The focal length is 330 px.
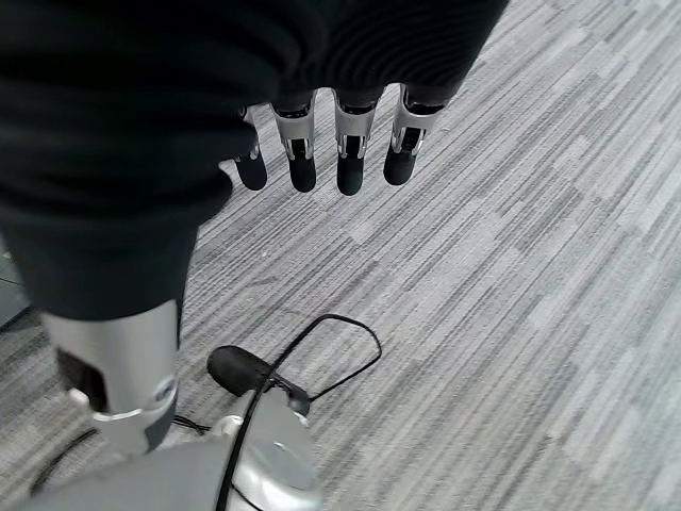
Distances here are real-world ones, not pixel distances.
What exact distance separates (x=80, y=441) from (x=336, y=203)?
56.2 cm

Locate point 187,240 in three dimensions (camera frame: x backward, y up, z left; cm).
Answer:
(-6.7, 0.6, 2.7)

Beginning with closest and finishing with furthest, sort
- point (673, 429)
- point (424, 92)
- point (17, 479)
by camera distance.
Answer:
point (424, 92) → point (17, 479) → point (673, 429)

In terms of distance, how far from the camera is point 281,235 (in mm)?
620

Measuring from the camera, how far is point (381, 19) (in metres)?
0.062

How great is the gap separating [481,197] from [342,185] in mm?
578

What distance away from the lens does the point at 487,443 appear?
1.842ft

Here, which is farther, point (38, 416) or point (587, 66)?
point (587, 66)

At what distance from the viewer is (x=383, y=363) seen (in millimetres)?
580

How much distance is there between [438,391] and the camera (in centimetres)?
57.8

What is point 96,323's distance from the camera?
6.4 cm

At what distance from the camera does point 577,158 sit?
0.739m

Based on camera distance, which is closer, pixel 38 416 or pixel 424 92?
pixel 424 92

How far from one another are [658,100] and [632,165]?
0.225 m

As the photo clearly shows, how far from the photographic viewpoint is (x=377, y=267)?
62.3 centimetres

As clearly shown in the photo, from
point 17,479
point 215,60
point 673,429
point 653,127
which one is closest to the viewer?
point 215,60

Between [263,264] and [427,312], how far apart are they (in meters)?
0.308

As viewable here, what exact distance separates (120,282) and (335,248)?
56.8 cm

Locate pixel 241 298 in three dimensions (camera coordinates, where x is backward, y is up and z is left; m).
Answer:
(-0.579, -0.050, 0.141)

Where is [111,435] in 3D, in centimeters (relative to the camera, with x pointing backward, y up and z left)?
(-9.2, -4.6, 5.8)

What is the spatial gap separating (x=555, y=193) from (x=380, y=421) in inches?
23.15

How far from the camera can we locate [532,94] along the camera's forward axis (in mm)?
778

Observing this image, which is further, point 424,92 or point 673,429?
point 673,429
